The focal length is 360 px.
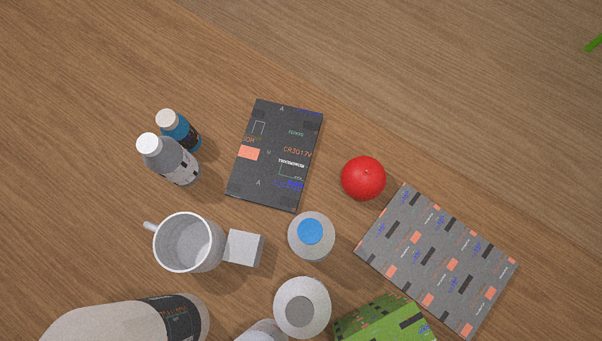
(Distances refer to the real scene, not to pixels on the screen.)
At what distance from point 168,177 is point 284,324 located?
27.4 centimetres

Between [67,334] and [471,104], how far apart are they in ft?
4.781

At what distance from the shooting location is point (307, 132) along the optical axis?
23.52 inches

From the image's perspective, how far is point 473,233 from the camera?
0.536 m

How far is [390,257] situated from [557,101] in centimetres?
127.5

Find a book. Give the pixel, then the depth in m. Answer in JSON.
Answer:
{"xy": [275, 155], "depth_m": 0.589}

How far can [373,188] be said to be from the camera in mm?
523

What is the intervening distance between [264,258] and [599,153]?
4.601 feet

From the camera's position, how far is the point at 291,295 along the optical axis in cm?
40.0

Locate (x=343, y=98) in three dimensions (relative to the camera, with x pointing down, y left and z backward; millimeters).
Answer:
(-289, -172, -1441)

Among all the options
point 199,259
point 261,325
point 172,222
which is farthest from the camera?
point 199,259

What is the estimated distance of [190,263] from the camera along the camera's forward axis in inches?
22.00

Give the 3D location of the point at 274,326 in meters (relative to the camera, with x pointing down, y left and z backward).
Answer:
(0.209, 0.036, -0.483)

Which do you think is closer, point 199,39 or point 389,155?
point 389,155

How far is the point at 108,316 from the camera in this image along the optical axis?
32.1cm

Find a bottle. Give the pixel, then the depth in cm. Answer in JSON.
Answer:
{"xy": [178, 129], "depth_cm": 53.9}

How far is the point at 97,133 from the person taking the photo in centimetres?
63.3

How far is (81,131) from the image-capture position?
63.6cm
